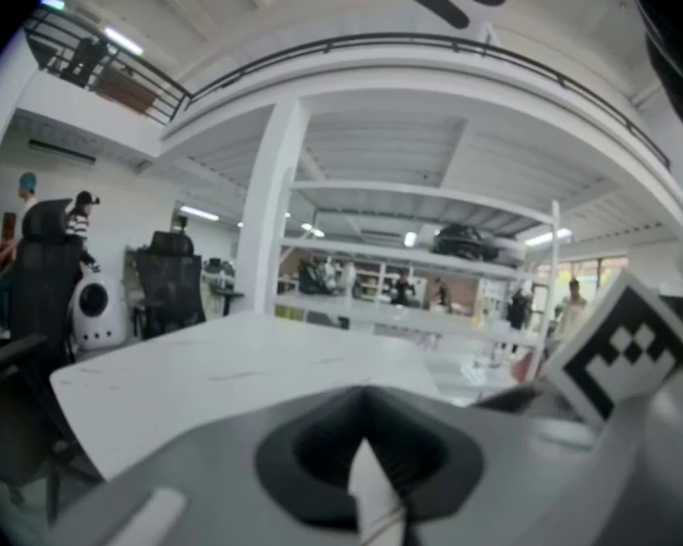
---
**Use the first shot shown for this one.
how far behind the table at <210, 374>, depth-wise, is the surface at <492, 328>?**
Something like 0.808m.

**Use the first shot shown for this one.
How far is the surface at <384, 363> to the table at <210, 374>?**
I get 0.395m.

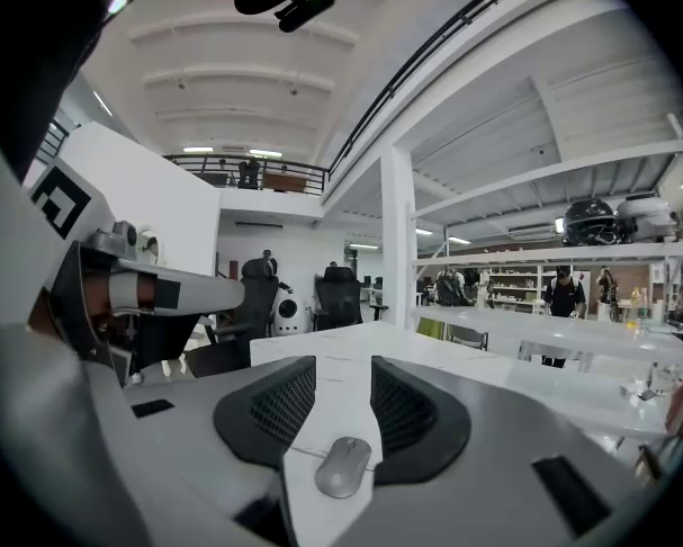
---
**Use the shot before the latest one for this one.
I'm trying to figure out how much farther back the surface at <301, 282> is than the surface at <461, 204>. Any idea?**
Estimated 0.574m.

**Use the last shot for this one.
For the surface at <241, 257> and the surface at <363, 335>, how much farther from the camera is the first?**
3.135m, approximately.

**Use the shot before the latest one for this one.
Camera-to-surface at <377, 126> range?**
Roughly 1.749m from the viewpoint.

